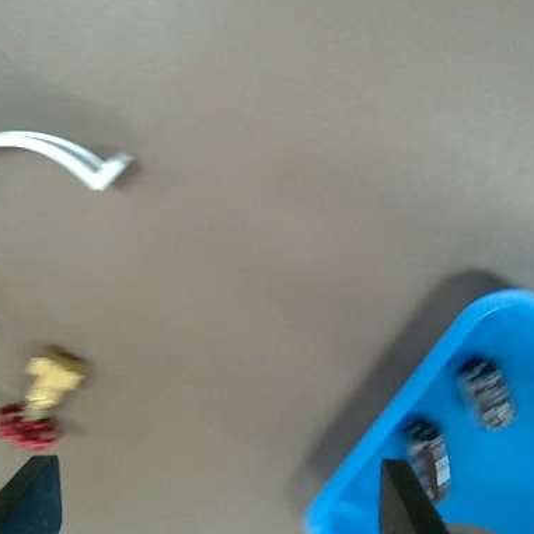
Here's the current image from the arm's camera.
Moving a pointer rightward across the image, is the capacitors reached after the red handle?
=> yes
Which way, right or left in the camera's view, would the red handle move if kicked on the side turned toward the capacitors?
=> left
